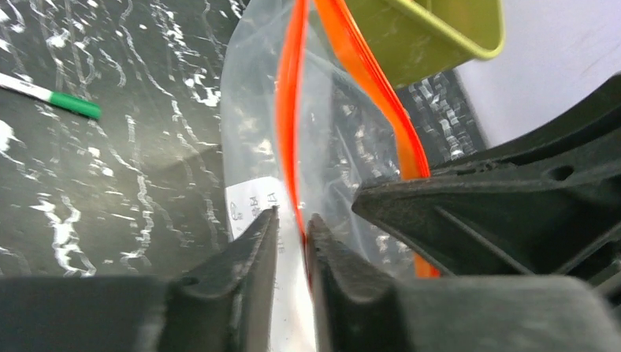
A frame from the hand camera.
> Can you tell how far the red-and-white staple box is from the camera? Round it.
I don't see a red-and-white staple box.
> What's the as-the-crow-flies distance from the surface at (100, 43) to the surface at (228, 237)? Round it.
It comes to 0.23 meters.
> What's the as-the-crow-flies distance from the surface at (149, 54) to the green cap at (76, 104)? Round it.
Just about 0.09 meters.
